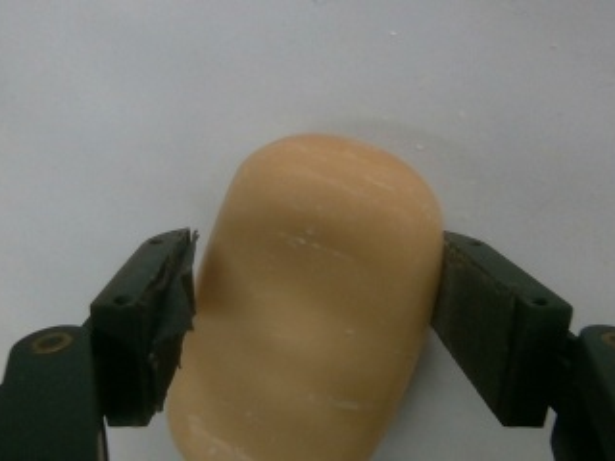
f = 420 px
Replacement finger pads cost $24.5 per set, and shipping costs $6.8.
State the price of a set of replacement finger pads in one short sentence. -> A set of replacement finger pads costs $24.5.
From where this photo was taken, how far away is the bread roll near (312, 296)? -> Roughly 81 mm.
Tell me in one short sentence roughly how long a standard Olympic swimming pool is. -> An Olympic swimming pool is 50 metres long.
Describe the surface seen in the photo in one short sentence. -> It is a plain, pale grey surface with a few tiny specks on it.
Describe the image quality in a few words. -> Soft, slightly blurry and low resolution.
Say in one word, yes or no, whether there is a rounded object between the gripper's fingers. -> Yes
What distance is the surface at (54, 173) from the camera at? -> Roughly 126 mm.
